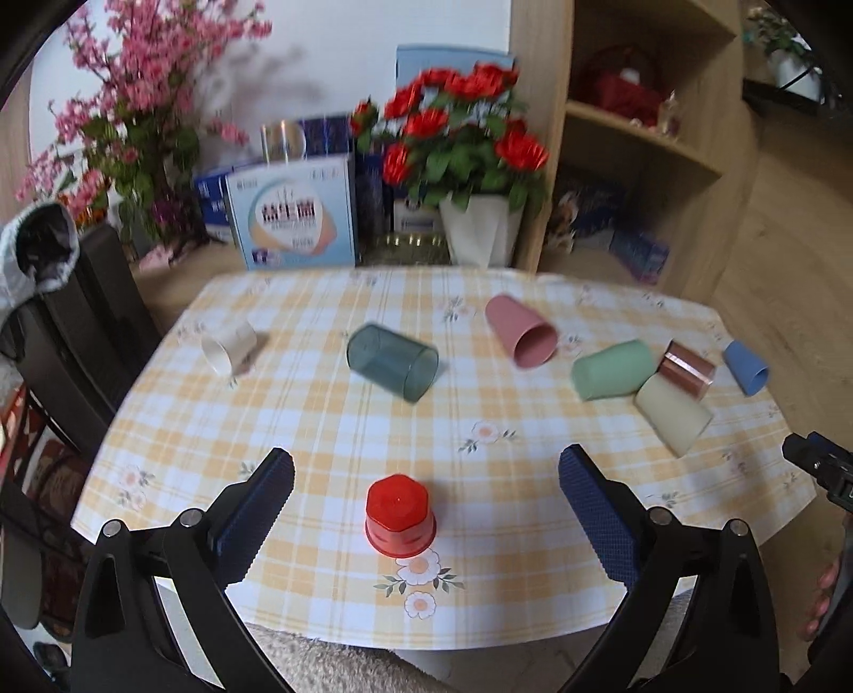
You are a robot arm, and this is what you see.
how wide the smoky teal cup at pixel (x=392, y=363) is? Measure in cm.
Just about 6.4 centimetres.

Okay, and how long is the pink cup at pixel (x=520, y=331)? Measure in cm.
Estimated 11.9 centimetres.

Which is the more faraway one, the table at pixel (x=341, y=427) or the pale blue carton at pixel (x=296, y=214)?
It would be the pale blue carton.

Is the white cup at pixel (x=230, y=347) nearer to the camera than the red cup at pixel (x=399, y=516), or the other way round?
It looks like the red cup is nearer.

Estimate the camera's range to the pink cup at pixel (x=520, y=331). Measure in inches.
The depth is 15.5 inches.

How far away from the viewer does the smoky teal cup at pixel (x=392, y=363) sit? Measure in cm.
Depth: 35.2 centimetres.

